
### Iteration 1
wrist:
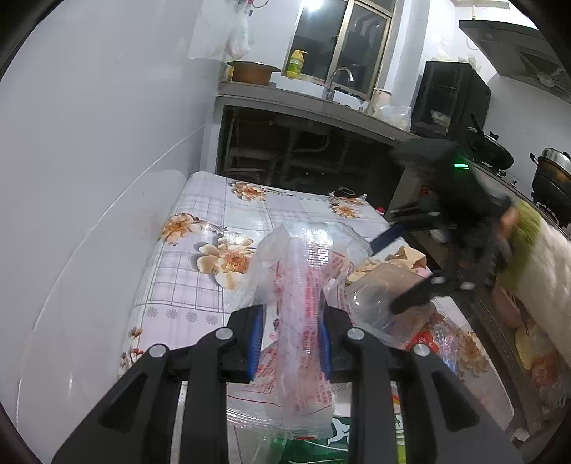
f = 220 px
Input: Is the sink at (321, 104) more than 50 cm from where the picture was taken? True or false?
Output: true
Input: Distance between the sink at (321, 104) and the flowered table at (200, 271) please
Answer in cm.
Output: roughly 94.0 cm
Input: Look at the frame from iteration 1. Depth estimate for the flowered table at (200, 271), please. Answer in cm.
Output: roughly 29.4 cm
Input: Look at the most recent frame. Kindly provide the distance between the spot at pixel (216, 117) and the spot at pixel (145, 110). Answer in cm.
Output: roughly 77.8 cm

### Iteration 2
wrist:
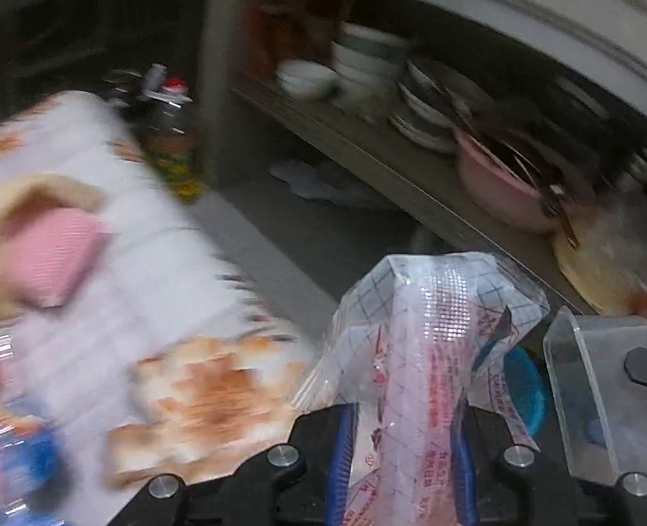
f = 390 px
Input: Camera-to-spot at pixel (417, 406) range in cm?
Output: roughly 9.1 cm
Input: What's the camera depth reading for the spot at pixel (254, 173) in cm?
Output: roughly 121.4 cm
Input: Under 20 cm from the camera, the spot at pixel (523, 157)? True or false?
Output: false
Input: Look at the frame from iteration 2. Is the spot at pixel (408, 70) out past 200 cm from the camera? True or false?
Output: false
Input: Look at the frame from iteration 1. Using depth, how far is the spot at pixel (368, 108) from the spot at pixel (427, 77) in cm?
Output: roughly 55.3 cm
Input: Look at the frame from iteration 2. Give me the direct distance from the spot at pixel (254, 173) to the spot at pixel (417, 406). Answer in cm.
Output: roughly 119.3 cm
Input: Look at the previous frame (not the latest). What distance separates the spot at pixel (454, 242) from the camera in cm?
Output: roughly 14.8 cm
